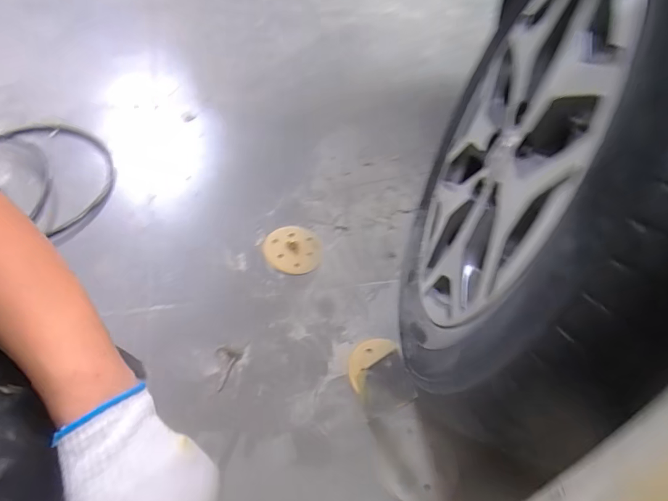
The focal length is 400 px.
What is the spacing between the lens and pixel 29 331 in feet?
0.864

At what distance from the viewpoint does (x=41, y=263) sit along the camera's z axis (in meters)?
0.290

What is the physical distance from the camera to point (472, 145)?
2.188 feet

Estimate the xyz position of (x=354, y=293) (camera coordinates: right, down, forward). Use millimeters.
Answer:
(36, 83, 775)

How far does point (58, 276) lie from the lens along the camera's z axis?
0.295m

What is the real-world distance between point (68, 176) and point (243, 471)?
30.21 inches

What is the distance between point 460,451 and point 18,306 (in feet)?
1.992

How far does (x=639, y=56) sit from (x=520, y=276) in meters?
0.178

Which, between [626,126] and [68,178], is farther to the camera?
[68,178]

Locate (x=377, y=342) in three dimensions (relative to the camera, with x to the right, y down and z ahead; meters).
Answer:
(0.074, 0.163, 0.725)

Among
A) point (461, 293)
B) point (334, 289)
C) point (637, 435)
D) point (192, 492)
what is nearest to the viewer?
point (637, 435)

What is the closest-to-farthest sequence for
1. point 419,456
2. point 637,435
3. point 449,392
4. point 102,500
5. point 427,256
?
point 637,435 < point 102,500 < point 449,392 < point 419,456 < point 427,256

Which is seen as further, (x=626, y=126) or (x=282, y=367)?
(x=282, y=367)

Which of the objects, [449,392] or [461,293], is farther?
[461,293]

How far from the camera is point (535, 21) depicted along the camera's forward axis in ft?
1.699

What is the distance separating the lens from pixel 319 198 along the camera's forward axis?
2.951 feet

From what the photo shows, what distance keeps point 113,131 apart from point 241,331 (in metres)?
0.978

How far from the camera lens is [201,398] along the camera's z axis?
23.89 inches

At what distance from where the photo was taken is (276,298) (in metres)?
0.742

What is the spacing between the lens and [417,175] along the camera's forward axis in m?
0.964

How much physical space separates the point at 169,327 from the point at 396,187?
579 mm

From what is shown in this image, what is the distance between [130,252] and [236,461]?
43.8 centimetres

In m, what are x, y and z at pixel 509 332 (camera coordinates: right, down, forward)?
(0.139, 0.066, 0.339)
